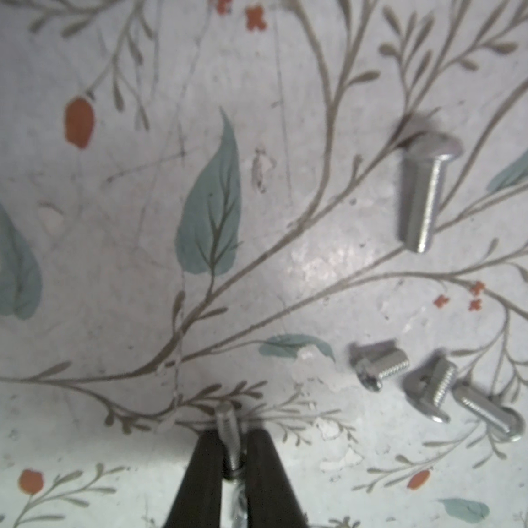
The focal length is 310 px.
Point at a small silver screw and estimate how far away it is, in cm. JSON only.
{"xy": [427, 401], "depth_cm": 9.6}
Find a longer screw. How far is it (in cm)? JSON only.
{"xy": [226, 418], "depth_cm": 9.1}
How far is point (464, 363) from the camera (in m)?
0.094
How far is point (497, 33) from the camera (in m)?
0.060
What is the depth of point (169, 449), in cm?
9.6
